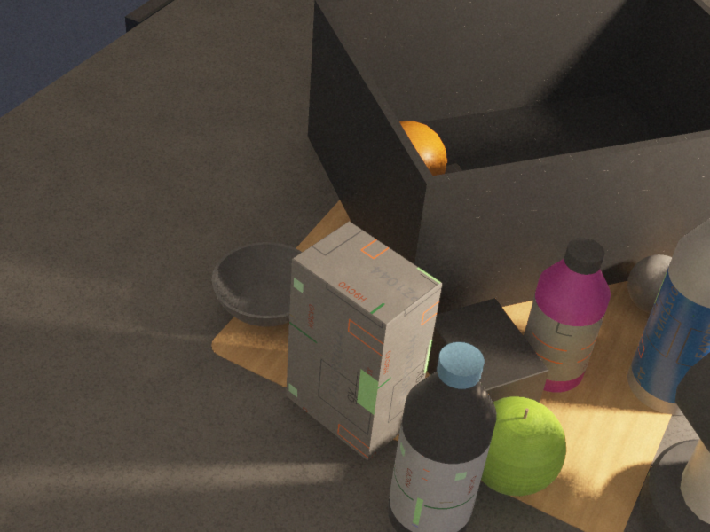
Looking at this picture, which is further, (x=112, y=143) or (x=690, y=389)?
(x=112, y=143)

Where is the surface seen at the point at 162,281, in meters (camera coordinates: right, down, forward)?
(-0.181, 0.015, 0.984)

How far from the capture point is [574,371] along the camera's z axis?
90.4cm

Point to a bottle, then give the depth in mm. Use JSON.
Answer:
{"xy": [569, 314], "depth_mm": 852}

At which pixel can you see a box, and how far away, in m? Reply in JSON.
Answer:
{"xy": [358, 336], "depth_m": 0.771}

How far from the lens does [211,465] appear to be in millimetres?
838

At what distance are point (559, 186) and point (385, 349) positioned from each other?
24.5cm

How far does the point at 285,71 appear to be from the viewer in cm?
125.4

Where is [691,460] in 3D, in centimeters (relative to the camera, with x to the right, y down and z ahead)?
(25.7, 14.8, 79.8)

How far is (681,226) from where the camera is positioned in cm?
99.8

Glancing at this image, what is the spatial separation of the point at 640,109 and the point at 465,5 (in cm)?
26.9

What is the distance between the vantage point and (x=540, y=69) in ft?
3.932

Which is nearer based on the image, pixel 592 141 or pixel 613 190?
pixel 613 190

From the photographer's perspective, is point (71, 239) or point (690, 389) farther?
point (71, 239)

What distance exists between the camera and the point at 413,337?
30.98 inches

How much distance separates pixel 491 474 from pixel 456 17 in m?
0.522

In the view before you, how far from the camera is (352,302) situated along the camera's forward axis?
0.754 meters

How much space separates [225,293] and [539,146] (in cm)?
42.2

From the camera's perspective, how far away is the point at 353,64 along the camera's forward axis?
38.03 inches
